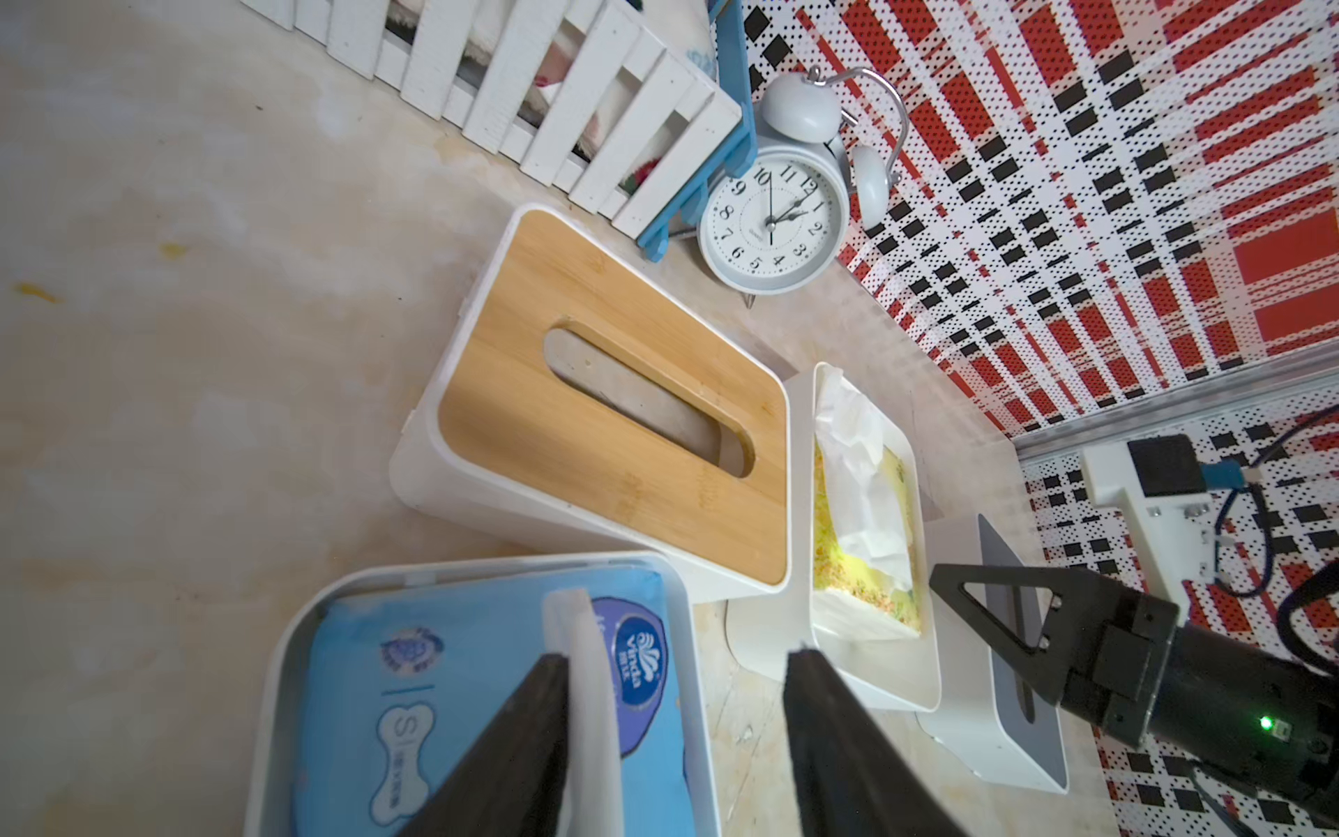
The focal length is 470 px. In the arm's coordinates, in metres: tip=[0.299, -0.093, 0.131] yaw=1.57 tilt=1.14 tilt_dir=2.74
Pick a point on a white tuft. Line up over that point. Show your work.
White tuft: at (579, 652)
Spot straight below the gripper: (467, 692)
Error right in the image ~ -0.020 m (measured parallel to the ground, though from here the point appears right of the landing spot)
Error up in the image ~ 0.005 m
Image right, in the arm's axes = (cos(yaw), sin(yaw)) = (cos(1.57), sin(1.57)) = (0.001, 1.000)
Image up, in the arm's axes = (-sin(yaw), cos(yaw)) = (-1.000, 0.001)
Move = error right * image right + error up * image up = -0.020 * (0.001, 1.000) + 0.005 * (-1.000, 0.001) = (-0.005, -0.020) m
Goal = tip + move = (0.299, -0.093) + (-0.005, -0.020) = (0.294, -0.113) m
Length of the move = sqrt((-0.005)**2 + (-0.020)**2) = 0.021 m
Lined up before the move (within 0.02 m)? 0.021 >= 0.02, so no
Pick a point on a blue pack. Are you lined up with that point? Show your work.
Blue pack: at (462, 696)
Spot straight below the gripper: (467, 692)
Error right in the image ~ -0.022 m
Error up in the image ~ -0.002 m
Image right, in the arm's axes = (cos(yaw), sin(yaw)) = (cos(1.57), sin(1.57)) = (0.001, 1.000)
Image up, in the arm's axes = (-sin(yaw), cos(yaw)) = (-1.000, 0.001)
Move = error right * image right + error up * image up = -0.022 * (0.001, 1.000) + (-0.002) * (-1.000, 0.001) = (0.002, -0.022) m
Goal = tip + move = (0.299, -0.093) + (0.002, -0.022) = (0.301, -0.115) m
Length of the move = sqrt(0.002**2 + (-0.022)**2) = 0.022 m
Lined up (within 0.02 m)? 0.022 >= 0.02, so no
